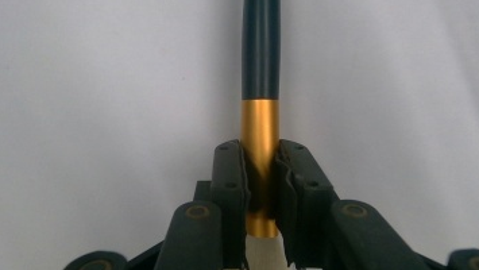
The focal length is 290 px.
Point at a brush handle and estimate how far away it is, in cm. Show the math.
Position in the image: (261, 15)
Endpoints: (243, 41), (279, 41)
Size in the image = 279 − 243 = 36 px
Actual size ≈ 1.1 cm
Depth = focal length × actual size ÷ size in the image = 290 × 1.1 ÷ 36 = 8.9 cm
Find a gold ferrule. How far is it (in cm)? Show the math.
Position in the image: (259, 115)
Endpoints: (259, 100), (259, 236)
Size in the image = 236 − 100 = 136 px
Actual size ≈ 4.1 cm
Depth = focal length × actual size ÷ size in the image = 290 × 4.1 ÷ 136 = 8.7 cm
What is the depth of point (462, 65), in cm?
12.7
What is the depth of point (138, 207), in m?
0.122
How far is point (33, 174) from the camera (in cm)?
11.7
